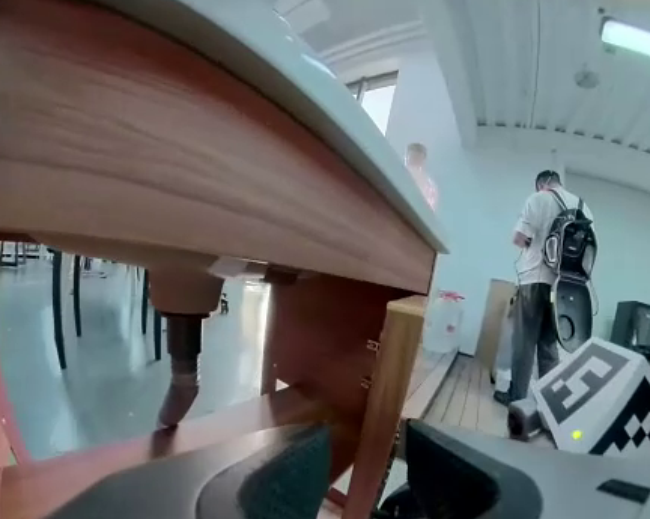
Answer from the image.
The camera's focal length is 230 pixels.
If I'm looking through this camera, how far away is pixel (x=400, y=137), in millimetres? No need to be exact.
about 3272 mm

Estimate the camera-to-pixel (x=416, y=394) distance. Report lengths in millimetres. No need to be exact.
about 872 mm

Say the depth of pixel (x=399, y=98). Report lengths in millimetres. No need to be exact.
about 3436 mm

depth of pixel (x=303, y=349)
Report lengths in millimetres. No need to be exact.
about 501 mm

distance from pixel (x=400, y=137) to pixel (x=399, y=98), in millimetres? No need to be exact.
about 868 mm

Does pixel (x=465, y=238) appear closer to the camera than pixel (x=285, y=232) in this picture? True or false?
false

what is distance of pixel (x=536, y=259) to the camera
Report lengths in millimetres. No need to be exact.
about 1076 mm

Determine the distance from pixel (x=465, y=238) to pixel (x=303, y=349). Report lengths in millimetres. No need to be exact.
about 2637 mm

